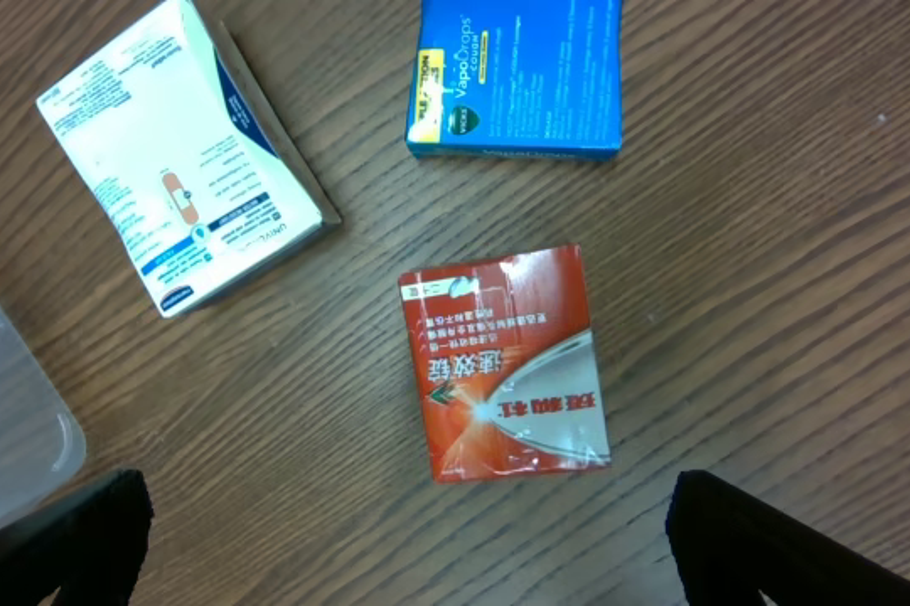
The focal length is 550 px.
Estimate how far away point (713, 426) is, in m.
0.231
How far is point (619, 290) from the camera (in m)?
0.234
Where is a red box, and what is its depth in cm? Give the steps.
Position in the image: (497, 312)
Opposite edges: (488, 262), (524, 473)
Apparent size = sqrt((524 - 488)^2 + (473 - 262)^2) = 214 px
Physical size: about 8.4 cm
Depth = focal length * physical size / apparent size = 550 * 8.4 / 214 = 21.6 cm
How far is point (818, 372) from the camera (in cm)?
22.3
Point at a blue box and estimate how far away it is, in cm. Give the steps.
Position in the image: (516, 74)
Opposite edges: (415, 79), (619, 79)
Apparent size = 619 - 415 = 204 px
Physical size: about 7.6 cm
Depth = focal length * physical size / apparent size = 550 * 7.6 / 204 = 20.5 cm
